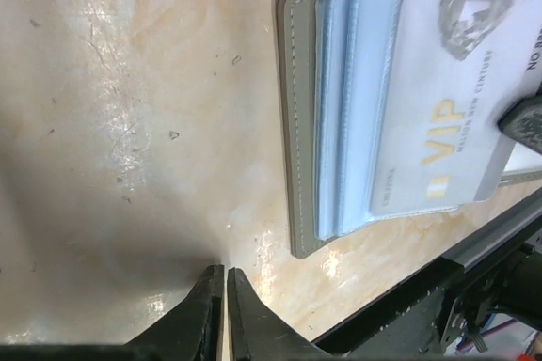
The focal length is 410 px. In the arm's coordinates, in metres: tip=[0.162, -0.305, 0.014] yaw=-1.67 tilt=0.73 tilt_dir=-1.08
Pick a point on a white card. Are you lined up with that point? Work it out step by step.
White card: pixel (428, 113)
Spot straight below the gripper: (215, 273)
Error right in the image ≈ 0.077 m
Error up in the image ≈ 0.054 m
Image right, in the arm's axes = (cos(yaw), sin(yaw)) = (cos(-1.67), sin(-1.67)) = (-0.099, -0.995)
Image up, in the arm's axes = (-sin(yaw), cos(yaw)) = (0.995, -0.099)
Move = error right · image right + error up · image up = 0.077 · (-0.099, -0.995) + 0.054 · (0.995, -0.099) = (0.046, -0.082) m
Goal = tip + move = (0.162, -0.305) + (0.046, -0.082) = (0.208, -0.387) m
Length of the move = √(0.046² + (-0.082)²) = 0.094 m
Lined up (within 0.02 m)? 0.094 ≥ 0.02, so no
